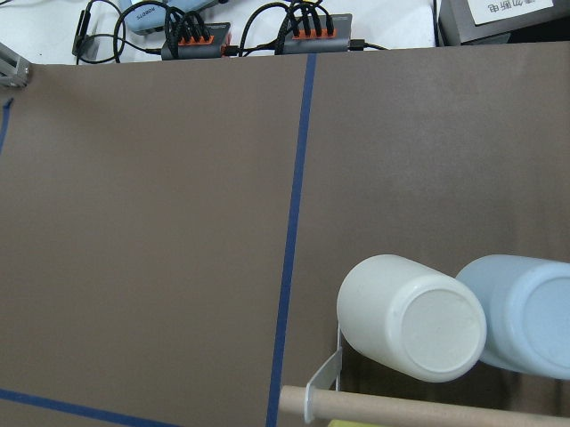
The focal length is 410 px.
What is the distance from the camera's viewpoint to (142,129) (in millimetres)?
481

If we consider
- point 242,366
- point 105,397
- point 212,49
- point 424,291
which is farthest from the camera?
point 212,49

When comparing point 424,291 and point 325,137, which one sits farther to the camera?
point 325,137

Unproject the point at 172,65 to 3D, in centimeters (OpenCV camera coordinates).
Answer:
(-13.5, -17.5, 48.9)

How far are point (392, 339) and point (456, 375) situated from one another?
0.039 metres

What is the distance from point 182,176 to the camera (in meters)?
0.456

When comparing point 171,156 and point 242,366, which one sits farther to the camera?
point 171,156

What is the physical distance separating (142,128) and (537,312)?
429 mm

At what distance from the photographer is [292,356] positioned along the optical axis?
386 millimetres

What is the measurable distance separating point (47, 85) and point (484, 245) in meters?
0.545

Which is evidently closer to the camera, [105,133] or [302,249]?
[302,249]

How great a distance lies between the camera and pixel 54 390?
0.438 metres

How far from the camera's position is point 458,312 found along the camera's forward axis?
0.218 meters

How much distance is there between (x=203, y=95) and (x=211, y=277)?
0.681ft

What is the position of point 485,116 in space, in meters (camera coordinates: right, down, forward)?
(0.189, -0.090, 0.390)

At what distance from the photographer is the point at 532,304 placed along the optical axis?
0.206m

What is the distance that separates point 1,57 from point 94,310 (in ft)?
1.077

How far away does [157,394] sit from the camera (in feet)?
1.344

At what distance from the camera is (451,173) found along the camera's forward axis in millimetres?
387

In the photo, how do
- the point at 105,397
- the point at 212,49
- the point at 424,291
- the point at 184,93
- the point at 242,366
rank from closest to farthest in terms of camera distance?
1. the point at 424,291
2. the point at 242,366
3. the point at 105,397
4. the point at 184,93
5. the point at 212,49

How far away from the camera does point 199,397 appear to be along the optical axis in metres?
0.399

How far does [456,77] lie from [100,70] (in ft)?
1.366

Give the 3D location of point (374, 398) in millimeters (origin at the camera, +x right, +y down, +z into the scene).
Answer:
(44, 94, 206)
